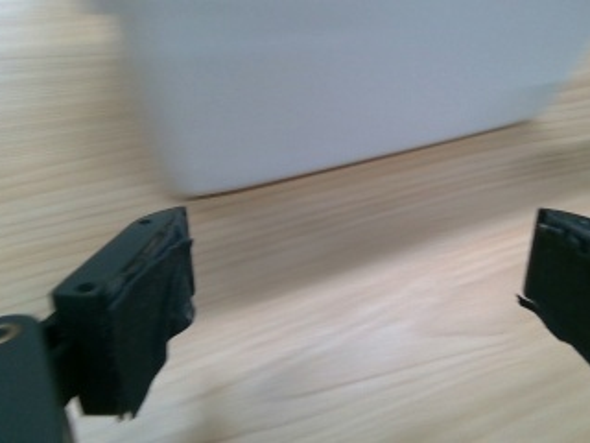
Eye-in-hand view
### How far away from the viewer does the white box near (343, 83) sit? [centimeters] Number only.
15.0

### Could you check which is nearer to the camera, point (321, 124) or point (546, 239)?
point (546, 239)

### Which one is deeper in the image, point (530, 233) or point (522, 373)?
point (530, 233)

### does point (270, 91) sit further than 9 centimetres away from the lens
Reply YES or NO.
YES.

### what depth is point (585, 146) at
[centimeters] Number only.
21.7

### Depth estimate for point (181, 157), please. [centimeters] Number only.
15.0

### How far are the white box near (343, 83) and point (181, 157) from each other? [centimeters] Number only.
6.6

